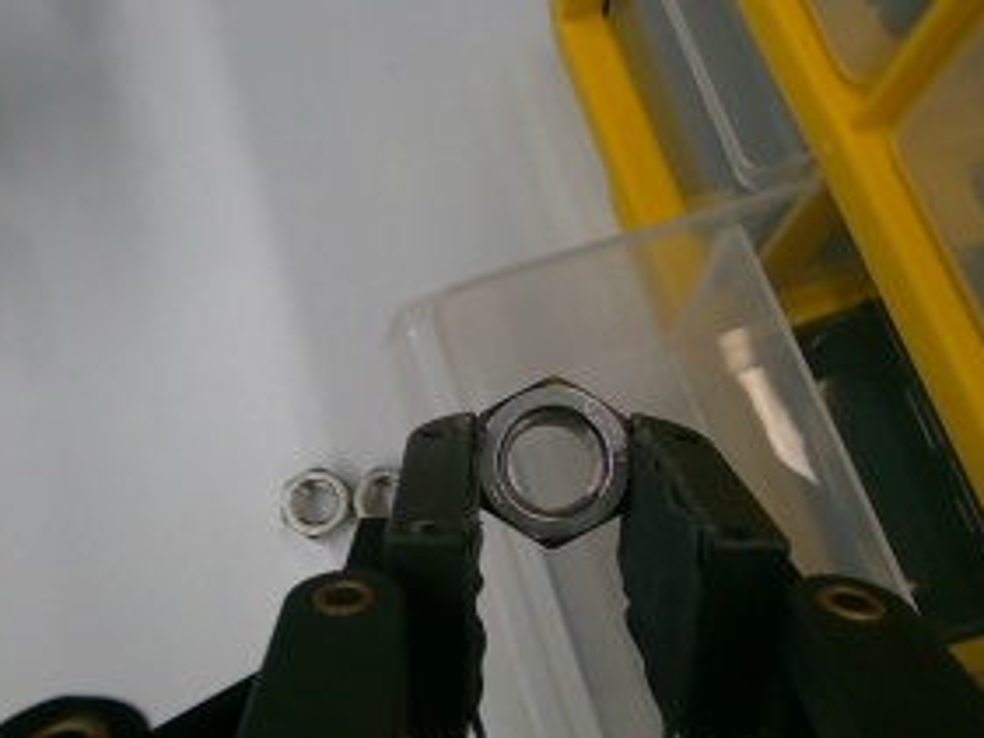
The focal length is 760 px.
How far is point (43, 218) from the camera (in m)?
0.282
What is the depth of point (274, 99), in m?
0.294
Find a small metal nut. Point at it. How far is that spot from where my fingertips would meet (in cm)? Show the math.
Where the fingertips would meet: at (535, 463), depth ≈ 11.2 cm
Small metal nut: at (313, 484), depth ≈ 25.0 cm
Ahead = object depth - fingertip depth = 25.0 - 11.2 = 13.8 cm
Right of the fingertips ≈ -6.2 cm
Down from the fingertips ≈ 1.5 cm
Straight-line distance = sqrt(ahead^2 + right^2 + down^2) = sqrt(13.8^2 + (-6.2)^2 + 1.5^2) = 15.2 cm
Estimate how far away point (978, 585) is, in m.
0.225
